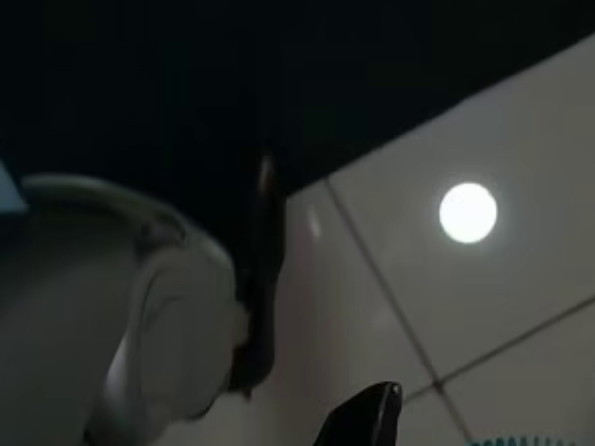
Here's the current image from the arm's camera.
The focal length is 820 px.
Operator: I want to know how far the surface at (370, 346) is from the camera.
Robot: Around 68.4 centimetres.
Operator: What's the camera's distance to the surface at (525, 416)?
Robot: Around 68.7 centimetres.
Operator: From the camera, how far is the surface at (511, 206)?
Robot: Around 67.7 centimetres.
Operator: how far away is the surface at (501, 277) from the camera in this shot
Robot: Around 67.9 centimetres.
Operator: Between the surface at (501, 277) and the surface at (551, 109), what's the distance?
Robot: Around 14.8 centimetres.
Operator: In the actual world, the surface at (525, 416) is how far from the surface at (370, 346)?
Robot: Around 15.1 centimetres.
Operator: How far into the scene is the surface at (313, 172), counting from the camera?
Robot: Around 67.5 centimetres.
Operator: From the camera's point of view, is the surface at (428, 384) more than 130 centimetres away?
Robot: Nope.
